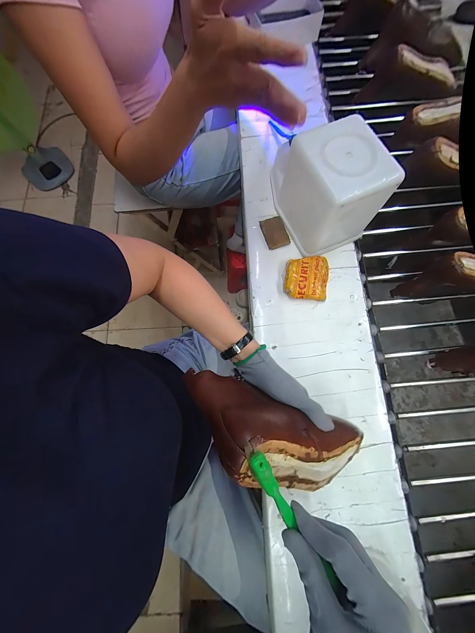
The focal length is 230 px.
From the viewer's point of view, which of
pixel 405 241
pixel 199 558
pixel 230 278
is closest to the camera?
pixel 199 558

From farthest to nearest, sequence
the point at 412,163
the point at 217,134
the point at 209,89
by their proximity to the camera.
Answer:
1. the point at 217,134
2. the point at 412,163
3. the point at 209,89

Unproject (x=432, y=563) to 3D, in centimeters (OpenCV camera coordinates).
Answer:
(34.1, 43.3, 40.4)

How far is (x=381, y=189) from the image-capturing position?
1.179 ft

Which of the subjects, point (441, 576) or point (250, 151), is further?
point (250, 151)

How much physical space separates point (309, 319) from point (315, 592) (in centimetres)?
36.1

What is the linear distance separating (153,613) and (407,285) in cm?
154.2

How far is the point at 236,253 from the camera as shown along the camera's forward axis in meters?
1.095

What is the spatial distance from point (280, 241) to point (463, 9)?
1031 millimetres

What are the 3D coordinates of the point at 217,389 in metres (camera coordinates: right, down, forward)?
(-0.024, 0.089, 0.279)

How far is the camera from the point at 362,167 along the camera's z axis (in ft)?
1.183

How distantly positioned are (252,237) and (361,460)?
475 mm

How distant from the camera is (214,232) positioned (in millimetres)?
1044

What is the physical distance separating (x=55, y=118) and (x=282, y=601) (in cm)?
264.1

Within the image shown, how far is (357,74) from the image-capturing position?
695 millimetres

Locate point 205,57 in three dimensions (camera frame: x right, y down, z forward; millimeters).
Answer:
(-32, -252, 225)

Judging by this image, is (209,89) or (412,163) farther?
(412,163)

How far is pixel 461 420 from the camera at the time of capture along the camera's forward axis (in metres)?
0.597

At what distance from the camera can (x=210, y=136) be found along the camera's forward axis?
63.4 centimetres

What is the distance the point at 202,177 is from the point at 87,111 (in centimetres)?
28.9

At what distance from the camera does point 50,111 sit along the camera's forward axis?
163.4 cm

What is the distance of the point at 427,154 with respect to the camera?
18.65 inches

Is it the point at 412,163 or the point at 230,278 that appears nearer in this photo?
the point at 412,163
